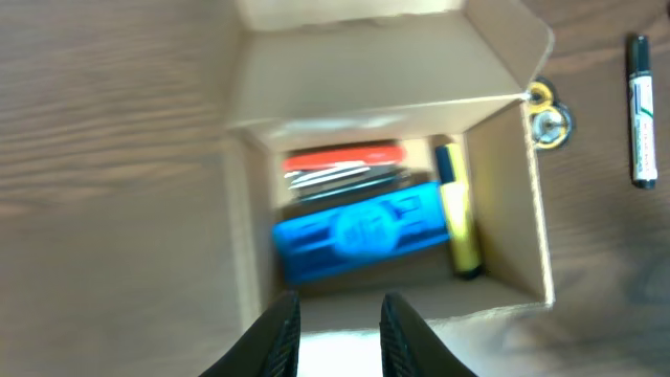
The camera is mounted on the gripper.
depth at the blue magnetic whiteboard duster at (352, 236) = 28.2 centimetres
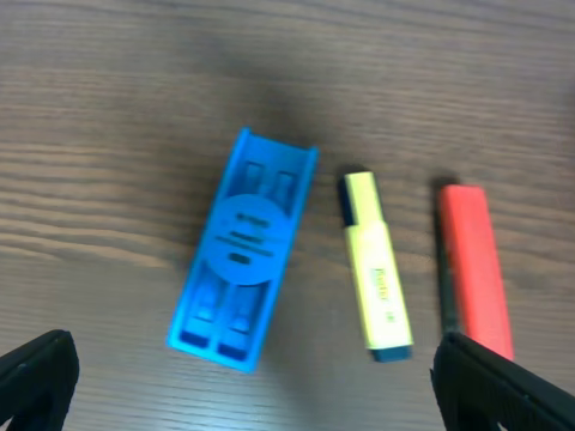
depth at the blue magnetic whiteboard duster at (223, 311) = 23.1 centimetres
